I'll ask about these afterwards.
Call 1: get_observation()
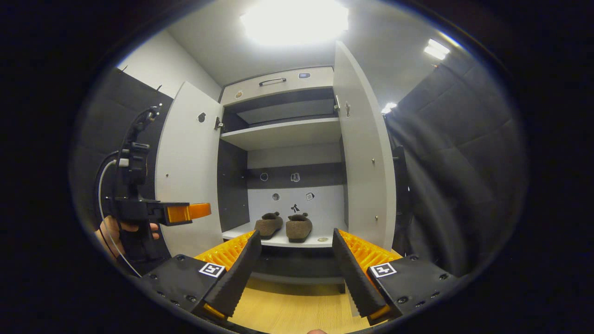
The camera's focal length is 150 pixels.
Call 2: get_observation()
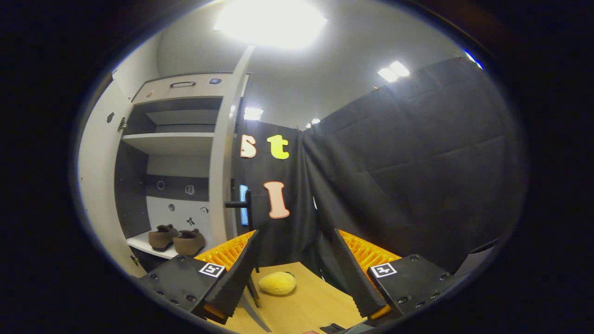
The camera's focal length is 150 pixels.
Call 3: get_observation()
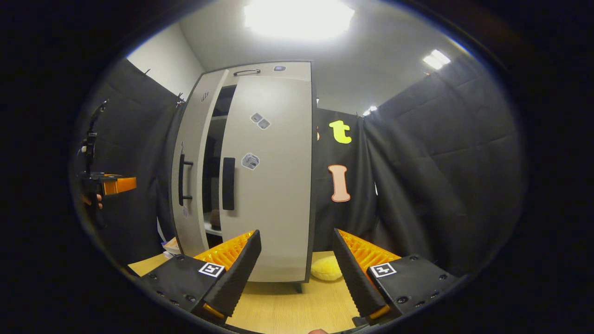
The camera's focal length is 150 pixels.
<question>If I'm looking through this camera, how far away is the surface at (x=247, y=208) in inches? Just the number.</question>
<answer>13.5</answer>
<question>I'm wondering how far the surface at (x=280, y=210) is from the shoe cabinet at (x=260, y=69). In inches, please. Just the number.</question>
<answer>23.1</answer>
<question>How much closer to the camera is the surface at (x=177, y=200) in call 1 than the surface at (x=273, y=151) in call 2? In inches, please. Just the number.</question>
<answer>32.6</answer>
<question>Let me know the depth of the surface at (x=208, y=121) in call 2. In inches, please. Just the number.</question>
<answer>21.3</answer>
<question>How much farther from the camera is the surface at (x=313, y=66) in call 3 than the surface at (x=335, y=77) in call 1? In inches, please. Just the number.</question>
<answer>3.2</answer>
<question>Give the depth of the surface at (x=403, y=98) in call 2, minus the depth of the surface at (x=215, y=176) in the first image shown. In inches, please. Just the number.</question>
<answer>3.7</answer>
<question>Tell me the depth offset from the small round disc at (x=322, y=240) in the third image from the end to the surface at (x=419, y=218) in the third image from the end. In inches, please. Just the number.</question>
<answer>11.5</answer>
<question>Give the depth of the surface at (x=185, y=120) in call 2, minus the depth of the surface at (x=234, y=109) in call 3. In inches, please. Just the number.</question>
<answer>5.6</answer>
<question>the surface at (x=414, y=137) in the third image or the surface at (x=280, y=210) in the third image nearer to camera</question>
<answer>surface at (x=280, y=210) in the third image</answer>
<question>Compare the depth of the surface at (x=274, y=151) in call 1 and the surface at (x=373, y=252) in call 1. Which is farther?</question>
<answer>surface at (x=274, y=151) in call 1</answer>
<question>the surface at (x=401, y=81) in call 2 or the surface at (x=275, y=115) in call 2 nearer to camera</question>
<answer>surface at (x=401, y=81) in call 2</answer>
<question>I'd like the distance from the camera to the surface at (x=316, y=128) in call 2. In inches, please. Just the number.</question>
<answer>47.8</answer>
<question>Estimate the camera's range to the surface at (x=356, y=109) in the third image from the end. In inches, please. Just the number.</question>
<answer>10.0</answer>
